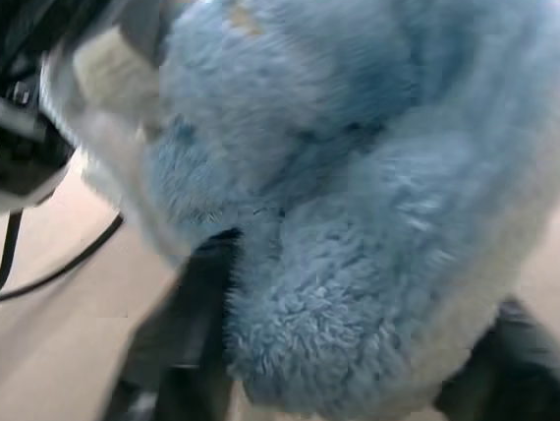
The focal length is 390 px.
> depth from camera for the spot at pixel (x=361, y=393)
58 mm
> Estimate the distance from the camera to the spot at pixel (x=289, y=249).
72 mm
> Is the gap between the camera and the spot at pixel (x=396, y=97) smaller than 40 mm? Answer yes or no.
no
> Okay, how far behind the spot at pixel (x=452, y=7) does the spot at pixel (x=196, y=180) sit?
31 mm
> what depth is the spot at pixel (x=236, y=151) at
82 mm
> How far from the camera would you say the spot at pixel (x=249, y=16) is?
68 mm
